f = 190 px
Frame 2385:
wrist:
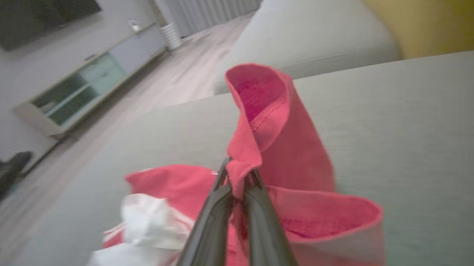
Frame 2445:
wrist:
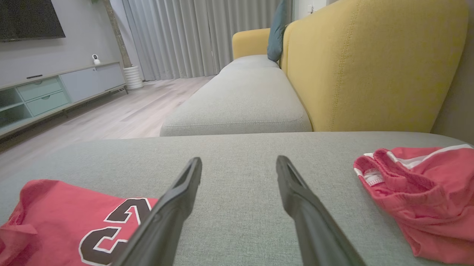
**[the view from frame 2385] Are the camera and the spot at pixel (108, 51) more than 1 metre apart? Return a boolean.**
True

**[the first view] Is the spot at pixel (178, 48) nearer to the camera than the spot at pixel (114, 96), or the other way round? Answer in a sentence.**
The spot at pixel (114, 96) is closer to the camera.

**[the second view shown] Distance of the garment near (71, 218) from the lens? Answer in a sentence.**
I'd say 0.21 metres.

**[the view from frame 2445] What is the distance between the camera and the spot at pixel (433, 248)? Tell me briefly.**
Around 0.16 metres.

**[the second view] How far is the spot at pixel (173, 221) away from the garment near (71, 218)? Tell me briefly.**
Roughly 0.23 metres.

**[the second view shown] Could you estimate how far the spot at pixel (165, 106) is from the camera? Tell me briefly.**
2.16 metres or so.

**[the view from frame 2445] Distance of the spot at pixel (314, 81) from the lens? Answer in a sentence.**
The spot at pixel (314, 81) sits about 0.66 metres away.

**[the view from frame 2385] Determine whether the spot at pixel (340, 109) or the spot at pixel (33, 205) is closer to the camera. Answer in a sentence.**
The nearer one is the spot at pixel (340, 109).

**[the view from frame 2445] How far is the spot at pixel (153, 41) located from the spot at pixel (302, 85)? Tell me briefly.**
3.80 metres

